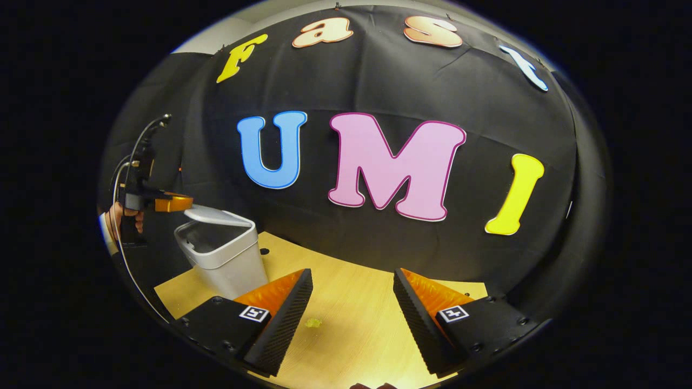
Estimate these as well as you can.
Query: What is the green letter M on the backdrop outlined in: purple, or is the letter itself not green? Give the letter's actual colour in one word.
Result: Pink
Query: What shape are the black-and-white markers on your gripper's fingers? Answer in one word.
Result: Square
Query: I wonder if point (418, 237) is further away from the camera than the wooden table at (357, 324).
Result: Yes
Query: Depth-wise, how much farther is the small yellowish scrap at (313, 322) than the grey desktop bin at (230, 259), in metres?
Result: 0.069 m
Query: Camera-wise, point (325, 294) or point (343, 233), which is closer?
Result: Point (325, 294)
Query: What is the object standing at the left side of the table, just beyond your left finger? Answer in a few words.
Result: A small grey bin with a lid
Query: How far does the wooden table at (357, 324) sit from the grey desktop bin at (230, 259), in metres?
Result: 0.384 m
